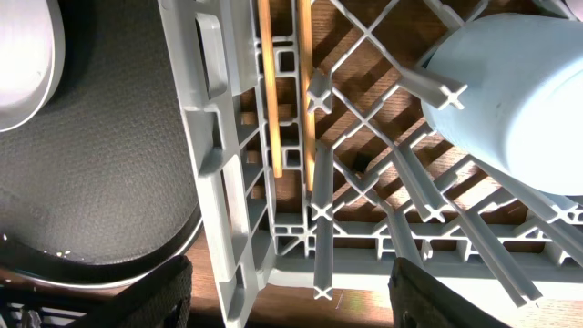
If I crop a thin strip at a time from the left side, which of the chopsticks at pixel (271,91) or the light blue cup at pixel (519,101) stays in the picture longer?
the light blue cup
If the chopsticks at pixel (271,91) and the light blue cup at pixel (519,101) traded places, would the light blue cup at pixel (519,101) then be on the left or right of the chopsticks at pixel (271,91) in the photo?
left
